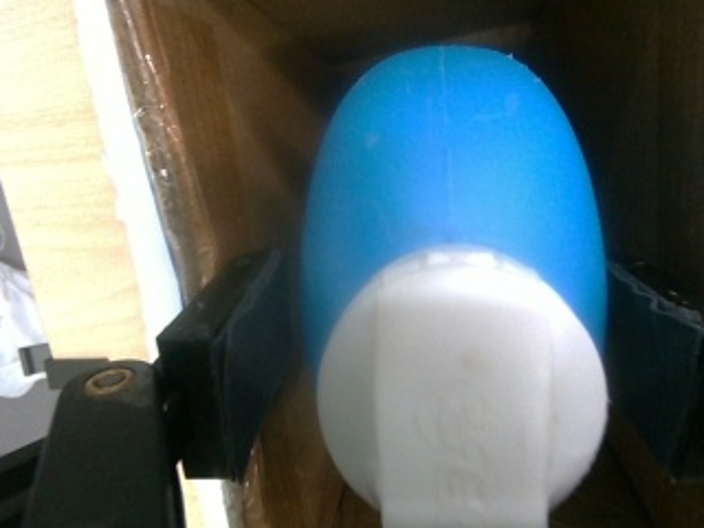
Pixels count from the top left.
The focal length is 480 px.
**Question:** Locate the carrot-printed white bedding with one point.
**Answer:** The camera can't see the carrot-printed white bedding from here.

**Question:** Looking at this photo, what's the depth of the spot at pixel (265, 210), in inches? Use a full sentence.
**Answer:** From where the picture was taken, the spot at pixel (265, 210) is about 4.2 inches away.

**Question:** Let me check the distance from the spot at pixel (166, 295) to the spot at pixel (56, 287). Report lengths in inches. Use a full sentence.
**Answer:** As the crow flies, the spot at pixel (166, 295) to the spot at pixel (56, 287) is 3.3 inches.

